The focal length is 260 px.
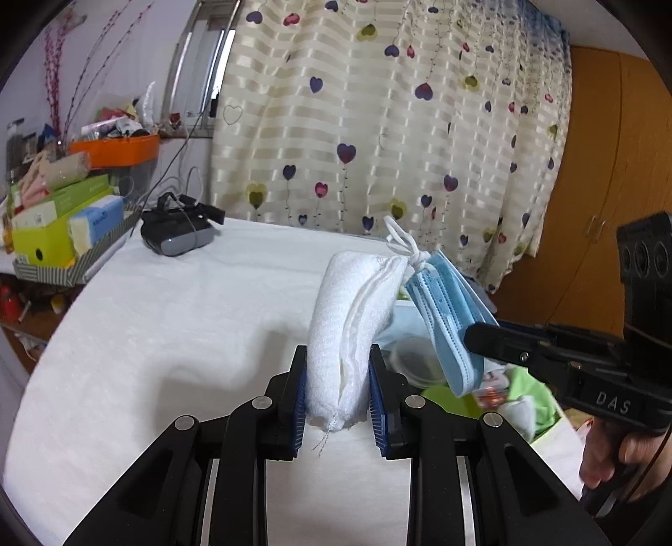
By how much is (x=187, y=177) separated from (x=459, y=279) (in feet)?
2.652

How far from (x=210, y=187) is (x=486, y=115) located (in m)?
0.965

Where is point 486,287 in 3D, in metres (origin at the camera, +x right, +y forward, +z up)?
(0.711, 1.073, -0.009)

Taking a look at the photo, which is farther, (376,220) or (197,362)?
(376,220)

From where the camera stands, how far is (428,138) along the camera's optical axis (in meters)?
0.700

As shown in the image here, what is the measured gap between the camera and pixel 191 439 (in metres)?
0.056

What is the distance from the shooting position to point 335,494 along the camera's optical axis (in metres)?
0.166

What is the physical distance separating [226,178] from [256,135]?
143mm

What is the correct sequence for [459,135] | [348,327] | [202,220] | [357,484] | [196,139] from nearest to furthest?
[348,327] < [357,484] < [202,220] < [196,139] < [459,135]

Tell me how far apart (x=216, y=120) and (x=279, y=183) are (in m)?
0.256

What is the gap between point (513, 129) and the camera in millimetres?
695

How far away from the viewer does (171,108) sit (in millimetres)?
562

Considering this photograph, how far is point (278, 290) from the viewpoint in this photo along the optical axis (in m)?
0.393

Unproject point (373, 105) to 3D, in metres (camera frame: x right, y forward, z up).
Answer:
(0.109, 0.608, 0.518)

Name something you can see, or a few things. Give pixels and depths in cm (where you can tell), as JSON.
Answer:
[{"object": "black headset", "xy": [176, 234], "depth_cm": 38.1}, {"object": "folded white towel", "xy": [352, 320], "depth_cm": 11.5}, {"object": "orange tray", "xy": [114, 150]}, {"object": "blue masks", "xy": [444, 316], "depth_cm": 14.4}, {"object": "heart-patterned curtain", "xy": [379, 126], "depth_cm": 63.4}, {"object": "white-covered table", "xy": [167, 335], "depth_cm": 25.9}]

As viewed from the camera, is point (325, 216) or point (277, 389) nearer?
point (277, 389)

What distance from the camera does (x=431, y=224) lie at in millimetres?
928

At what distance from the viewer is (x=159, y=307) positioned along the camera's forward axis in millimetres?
290
